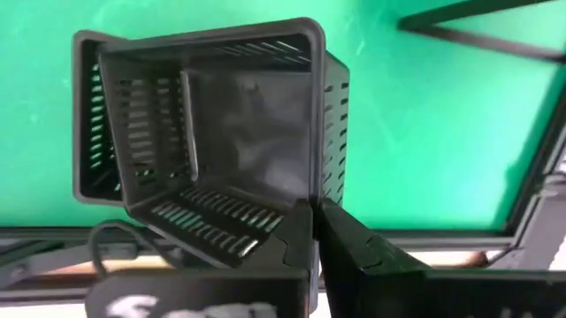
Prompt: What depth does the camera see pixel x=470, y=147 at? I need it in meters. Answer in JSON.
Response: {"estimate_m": 0.312}

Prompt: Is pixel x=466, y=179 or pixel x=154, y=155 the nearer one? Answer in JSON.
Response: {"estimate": "pixel x=154, y=155"}

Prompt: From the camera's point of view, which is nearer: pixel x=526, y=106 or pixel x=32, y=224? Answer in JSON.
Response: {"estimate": "pixel x=32, y=224"}

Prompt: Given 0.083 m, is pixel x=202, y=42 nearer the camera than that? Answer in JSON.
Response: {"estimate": false}

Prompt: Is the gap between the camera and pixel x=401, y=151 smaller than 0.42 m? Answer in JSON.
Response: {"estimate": true}

